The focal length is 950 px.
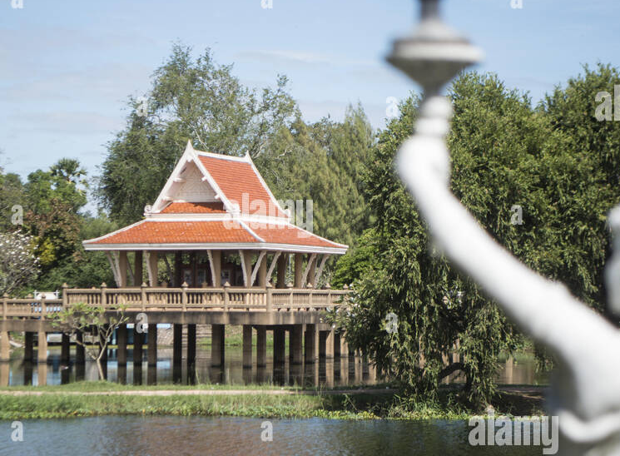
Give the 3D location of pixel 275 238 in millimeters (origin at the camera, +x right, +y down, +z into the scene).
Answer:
(-1507, 460, 42009)

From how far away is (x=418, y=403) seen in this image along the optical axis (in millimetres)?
26924

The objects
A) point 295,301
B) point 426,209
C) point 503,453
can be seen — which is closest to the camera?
point 426,209

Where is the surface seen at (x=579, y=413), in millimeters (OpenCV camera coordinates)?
(838, 576, 2992)

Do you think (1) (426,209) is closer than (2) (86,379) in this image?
Yes

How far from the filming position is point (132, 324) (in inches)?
1517

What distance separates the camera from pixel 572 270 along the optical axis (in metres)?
27.0

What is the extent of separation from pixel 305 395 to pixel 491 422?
6617 mm

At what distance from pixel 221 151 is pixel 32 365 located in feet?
68.2

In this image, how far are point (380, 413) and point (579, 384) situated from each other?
24403 mm

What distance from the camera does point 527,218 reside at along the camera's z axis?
27.8 metres

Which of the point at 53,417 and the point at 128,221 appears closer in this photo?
the point at 53,417

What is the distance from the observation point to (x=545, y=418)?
80.7 feet

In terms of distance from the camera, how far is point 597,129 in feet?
92.7

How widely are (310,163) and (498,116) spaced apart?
31.6m

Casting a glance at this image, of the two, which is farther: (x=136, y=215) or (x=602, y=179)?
(x=136, y=215)

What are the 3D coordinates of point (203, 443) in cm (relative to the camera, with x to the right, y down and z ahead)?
(-256, 517, 2270)

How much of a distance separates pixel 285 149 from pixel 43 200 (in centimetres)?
1968

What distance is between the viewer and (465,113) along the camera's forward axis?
2832 cm

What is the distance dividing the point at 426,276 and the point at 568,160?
17.4 feet

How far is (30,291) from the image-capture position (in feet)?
194

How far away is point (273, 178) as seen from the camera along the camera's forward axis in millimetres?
61005

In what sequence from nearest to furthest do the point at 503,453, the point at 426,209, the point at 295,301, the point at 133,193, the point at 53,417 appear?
the point at 426,209, the point at 503,453, the point at 53,417, the point at 295,301, the point at 133,193
